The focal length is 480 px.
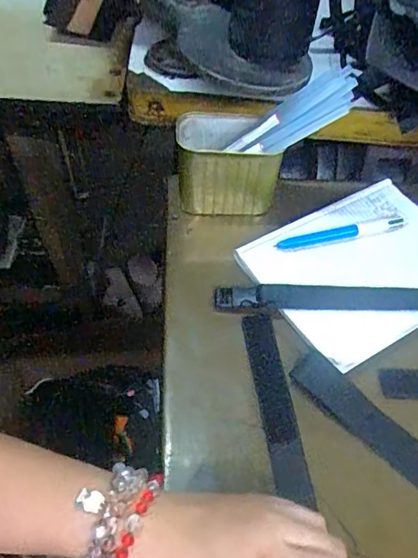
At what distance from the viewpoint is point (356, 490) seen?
328 millimetres

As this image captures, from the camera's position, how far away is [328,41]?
53.2 centimetres

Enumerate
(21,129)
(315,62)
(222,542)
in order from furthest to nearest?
(21,129)
(315,62)
(222,542)

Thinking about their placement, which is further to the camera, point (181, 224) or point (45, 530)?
point (181, 224)

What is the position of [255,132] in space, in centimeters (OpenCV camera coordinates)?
(4.2, -12.8, 42.8)

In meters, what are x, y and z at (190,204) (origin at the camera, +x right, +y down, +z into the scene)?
(-0.017, -0.071, 0.467)

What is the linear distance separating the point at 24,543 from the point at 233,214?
324 millimetres

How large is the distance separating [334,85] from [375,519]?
1.079 feet

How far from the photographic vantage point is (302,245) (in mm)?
445

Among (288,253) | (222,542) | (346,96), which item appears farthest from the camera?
(288,253)

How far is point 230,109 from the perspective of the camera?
1.539 ft

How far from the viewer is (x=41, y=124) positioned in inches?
21.74

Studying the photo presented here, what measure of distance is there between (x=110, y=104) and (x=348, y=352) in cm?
36.0

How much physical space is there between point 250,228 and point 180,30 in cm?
19.5

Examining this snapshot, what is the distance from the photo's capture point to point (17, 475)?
28.4 centimetres

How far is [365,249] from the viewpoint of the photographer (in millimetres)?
448

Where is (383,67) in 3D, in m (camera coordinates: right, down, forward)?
(0.174, -0.208, 0.480)

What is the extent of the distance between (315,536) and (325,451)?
83 mm

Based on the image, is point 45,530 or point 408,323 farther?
point 408,323

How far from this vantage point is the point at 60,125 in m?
0.549

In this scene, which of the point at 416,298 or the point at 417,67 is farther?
the point at 417,67

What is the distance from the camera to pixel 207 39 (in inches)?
19.13

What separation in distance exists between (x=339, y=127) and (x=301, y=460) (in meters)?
0.341
